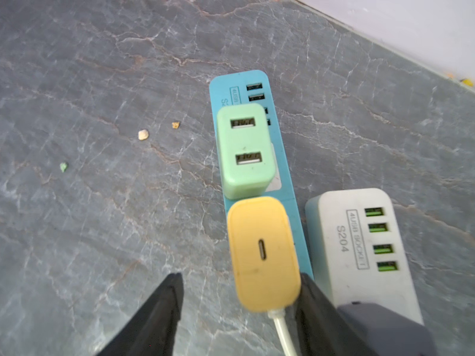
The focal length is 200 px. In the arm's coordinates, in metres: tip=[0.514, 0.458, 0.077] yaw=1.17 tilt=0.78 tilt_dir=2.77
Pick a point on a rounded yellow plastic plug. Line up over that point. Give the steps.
Rounded yellow plastic plug: at (259, 252)
Going straight down, the gripper lands at: (235, 288)
Offset right in the image ~ 0.011 m
Offset up in the image ~ 0.015 m
Image right, in the arm's axes = (cos(yaw), sin(yaw)) = (cos(1.17), sin(1.17)) = (0.390, 0.921)
Image up, in the arm's axes = (-sin(yaw), cos(yaw)) = (-0.921, 0.390)
Move = offset right * image right + offset up * image up = 0.011 * (0.390, 0.921) + 0.015 * (-0.921, 0.390) = (-0.010, 0.016) m
Target = tip + move = (0.514, 0.458) + (-0.010, 0.016) = (0.504, 0.474) m
Distance to move = sqrt((-0.010)**2 + 0.016**2) = 0.019 m
Lined up before moving (within 0.02 m)? 0.019 < 0.02, so yes
